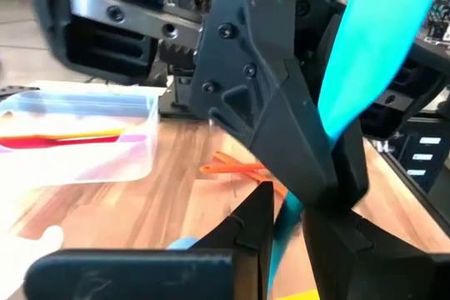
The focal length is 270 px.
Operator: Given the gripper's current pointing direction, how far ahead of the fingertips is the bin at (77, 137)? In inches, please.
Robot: 10.1 inches
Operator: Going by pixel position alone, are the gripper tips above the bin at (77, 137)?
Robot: no
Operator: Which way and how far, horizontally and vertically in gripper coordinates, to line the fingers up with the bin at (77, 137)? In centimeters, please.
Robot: 26.7 centimeters to the left, 5.1 centimeters down
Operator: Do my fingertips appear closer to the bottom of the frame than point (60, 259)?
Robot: no
